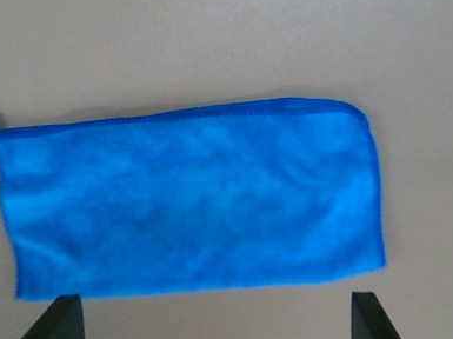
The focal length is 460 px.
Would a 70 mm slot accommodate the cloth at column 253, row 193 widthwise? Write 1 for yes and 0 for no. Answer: 0
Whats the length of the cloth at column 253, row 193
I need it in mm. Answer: 295 mm
